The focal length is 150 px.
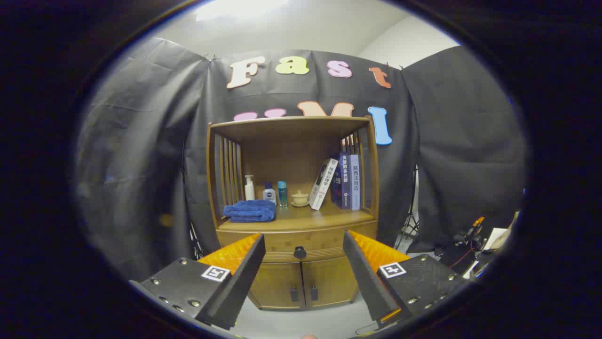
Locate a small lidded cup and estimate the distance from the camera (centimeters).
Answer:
(300, 198), 70.7 centimeters

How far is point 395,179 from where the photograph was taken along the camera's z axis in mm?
948

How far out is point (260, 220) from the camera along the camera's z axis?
0.503 metres

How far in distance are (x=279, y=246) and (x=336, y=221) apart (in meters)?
0.215

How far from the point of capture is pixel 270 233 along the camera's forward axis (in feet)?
1.444

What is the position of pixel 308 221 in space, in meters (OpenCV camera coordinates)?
(0.014, 0.183, 0.522)

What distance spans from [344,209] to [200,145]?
34.93 inches

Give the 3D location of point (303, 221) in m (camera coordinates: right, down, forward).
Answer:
(-0.006, 0.184, 0.513)

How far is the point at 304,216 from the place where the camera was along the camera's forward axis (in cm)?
57.0

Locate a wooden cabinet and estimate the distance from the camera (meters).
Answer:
[296,221], 0.515 meters

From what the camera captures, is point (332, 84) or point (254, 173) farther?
point (332, 84)

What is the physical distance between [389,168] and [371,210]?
22.71 inches

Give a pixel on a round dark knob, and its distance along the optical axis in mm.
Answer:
(300, 252), 425 mm

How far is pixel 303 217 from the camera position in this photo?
1.874 feet

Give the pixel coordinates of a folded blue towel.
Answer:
(249, 211)

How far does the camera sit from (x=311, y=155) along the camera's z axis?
82.4 cm

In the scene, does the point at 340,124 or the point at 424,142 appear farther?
the point at 424,142

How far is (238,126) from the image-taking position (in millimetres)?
478

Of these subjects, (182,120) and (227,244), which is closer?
(227,244)

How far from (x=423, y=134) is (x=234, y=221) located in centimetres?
143.3

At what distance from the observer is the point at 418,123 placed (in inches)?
38.05
